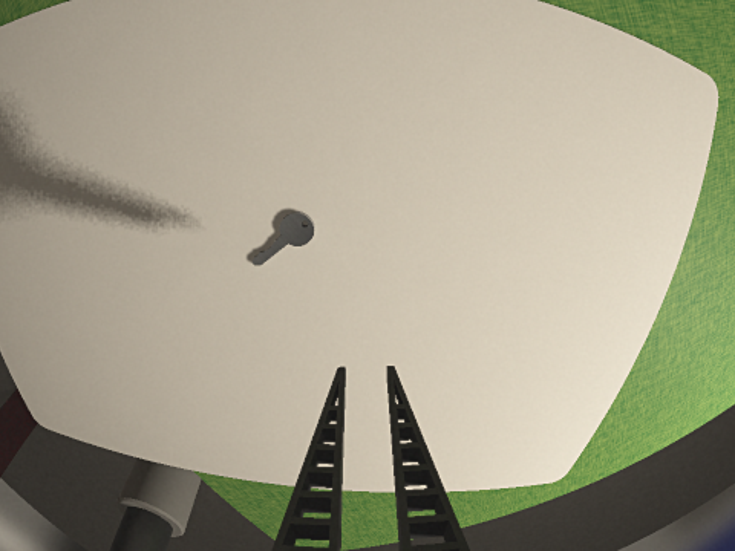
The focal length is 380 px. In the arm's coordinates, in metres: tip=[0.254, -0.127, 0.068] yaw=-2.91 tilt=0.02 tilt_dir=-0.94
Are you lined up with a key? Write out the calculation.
Key: pixel (288, 234)
Spot straight below the gripper: (365, 277)
Error right in the image ≈ -0.042 m
Error up in the image ≈ 0.028 m
Image right, in the arm's axes = (cos(yaw), sin(yaw)) = (cos(-2.91), sin(-2.91)) = (-0.973, -0.230)
Image up, in the arm's axes = (-sin(yaw), cos(yaw)) = (0.230, -0.973)
Move = error right · image right + error up · image up = -0.042 · (-0.973, -0.230) + 0.028 · (0.230, -0.973) = (0.047, -0.018) m
New position = tip + move = (0.254, -0.127) + (0.047, -0.018) = (0.301, -0.145) m
Length of the move = √(0.047² + (-0.018)²) = 0.050 m
Lined up (within 0.02 m)? 0.050 ≥ 0.02, so no
